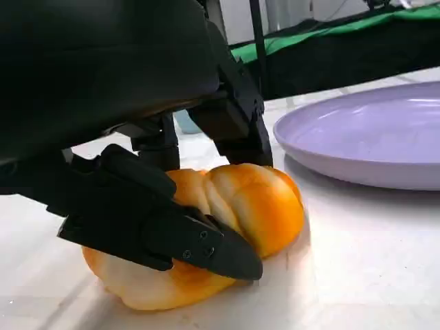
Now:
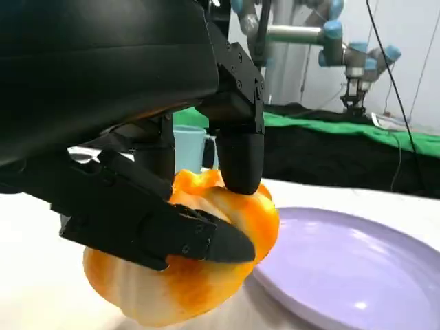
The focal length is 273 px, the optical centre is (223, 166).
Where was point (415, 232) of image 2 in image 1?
out of view
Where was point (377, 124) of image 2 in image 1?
[408, 7]
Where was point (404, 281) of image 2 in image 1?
out of view
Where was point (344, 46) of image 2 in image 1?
out of view
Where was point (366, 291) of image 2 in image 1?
out of view
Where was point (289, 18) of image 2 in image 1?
out of view
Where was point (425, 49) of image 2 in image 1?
out of view
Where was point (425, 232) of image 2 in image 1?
out of view
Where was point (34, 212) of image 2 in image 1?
hidden
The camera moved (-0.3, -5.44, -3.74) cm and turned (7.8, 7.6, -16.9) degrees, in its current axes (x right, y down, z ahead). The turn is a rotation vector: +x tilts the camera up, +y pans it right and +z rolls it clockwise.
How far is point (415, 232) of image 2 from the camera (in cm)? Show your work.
Same point in image 1: out of view, so can't triangulate
Estimated depth ≈ 37.0 cm
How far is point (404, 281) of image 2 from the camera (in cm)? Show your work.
Same point in image 1: out of view, so can't triangulate
Estimated depth ≈ 25.0 cm
